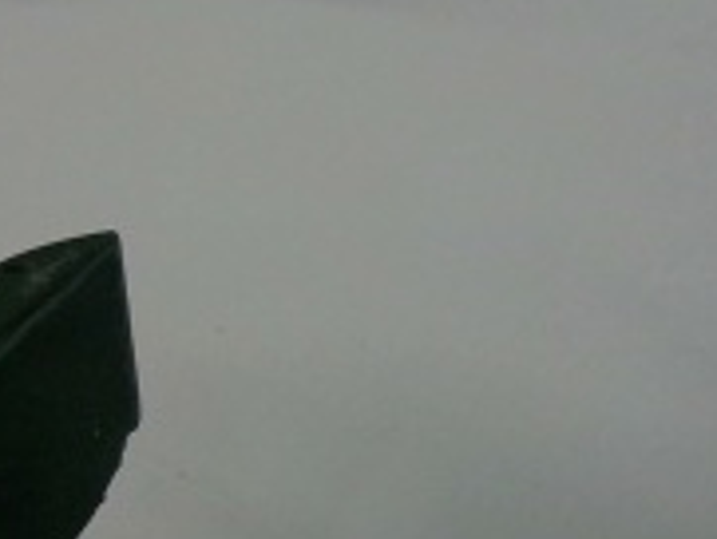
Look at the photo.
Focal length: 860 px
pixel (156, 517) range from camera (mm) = 155
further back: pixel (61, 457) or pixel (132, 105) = pixel (132, 105)
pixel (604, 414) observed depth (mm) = 150
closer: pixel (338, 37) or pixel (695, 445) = pixel (695, 445)
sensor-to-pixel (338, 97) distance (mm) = 223
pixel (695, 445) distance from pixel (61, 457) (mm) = 105
